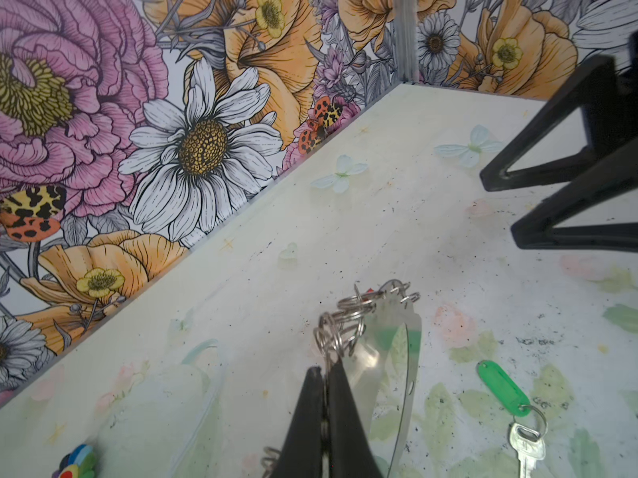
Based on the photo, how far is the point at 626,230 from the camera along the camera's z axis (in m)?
0.116

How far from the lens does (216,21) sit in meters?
0.432

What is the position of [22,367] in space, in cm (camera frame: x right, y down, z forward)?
(-50.6, 20.6, 47.9)

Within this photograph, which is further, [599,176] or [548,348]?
[548,348]

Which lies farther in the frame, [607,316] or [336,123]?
[336,123]

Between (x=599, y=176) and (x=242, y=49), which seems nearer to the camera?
(x=599, y=176)

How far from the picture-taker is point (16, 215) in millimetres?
389

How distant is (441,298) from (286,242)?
0.847 feet

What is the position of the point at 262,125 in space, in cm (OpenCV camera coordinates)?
(-11.7, -22.1, 55.5)

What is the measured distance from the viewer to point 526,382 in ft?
0.834

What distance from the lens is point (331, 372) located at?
0.089 meters

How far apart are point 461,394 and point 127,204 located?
0.547m

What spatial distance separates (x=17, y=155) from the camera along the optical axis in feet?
1.197

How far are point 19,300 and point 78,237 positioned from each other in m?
0.121

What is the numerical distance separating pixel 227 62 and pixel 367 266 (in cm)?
40.7

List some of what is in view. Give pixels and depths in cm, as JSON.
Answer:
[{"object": "green tag", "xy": [501, 390], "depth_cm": 25.6}]

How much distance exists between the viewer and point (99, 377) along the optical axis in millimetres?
417

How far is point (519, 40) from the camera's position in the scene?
0.517 metres
